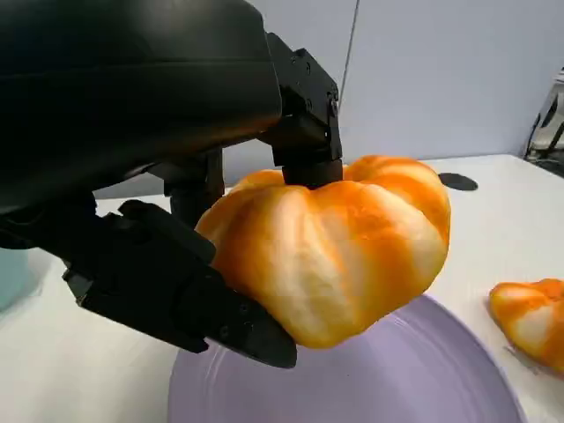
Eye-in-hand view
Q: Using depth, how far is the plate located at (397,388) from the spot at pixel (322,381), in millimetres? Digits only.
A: 48
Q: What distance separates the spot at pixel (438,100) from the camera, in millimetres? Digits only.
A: 511
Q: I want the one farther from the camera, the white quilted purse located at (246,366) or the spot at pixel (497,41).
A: no white quilted purse in this image
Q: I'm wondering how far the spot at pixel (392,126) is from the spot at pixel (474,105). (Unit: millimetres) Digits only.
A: 145
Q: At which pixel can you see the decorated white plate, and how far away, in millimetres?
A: decorated white plate not found
